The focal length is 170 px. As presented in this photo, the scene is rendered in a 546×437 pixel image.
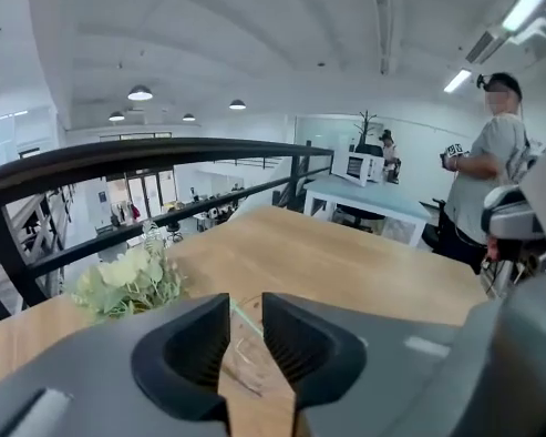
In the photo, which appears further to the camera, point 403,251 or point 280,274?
point 403,251

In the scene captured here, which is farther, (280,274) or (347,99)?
(347,99)

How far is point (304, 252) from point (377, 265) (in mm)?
188

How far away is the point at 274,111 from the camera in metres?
6.19

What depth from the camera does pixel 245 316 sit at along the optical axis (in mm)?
233

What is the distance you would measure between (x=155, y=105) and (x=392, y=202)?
800.2cm

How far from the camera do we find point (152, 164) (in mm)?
372

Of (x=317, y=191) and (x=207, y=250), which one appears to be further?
(x=317, y=191)

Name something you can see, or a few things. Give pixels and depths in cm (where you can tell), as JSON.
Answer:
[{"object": "dark railing", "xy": [119, 161], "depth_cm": 28.2}, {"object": "grey shirt", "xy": [492, 183]}, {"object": "wooden table", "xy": [341, 261], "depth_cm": 39.4}, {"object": "clear glass cup", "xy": [250, 361]}]

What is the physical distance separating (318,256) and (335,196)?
76.2cm

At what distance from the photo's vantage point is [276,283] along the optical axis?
0.31 metres

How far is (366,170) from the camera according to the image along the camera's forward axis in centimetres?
121.4

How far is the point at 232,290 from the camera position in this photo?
28.0 centimetres

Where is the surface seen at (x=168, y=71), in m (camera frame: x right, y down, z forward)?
(-3.058, -4.587, 3.497)

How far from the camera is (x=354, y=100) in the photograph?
4.95 meters

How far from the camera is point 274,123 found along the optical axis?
250.90 inches

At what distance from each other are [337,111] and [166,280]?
280.05 inches

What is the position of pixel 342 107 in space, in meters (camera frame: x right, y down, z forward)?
(2.636, -3.998, 5.281)
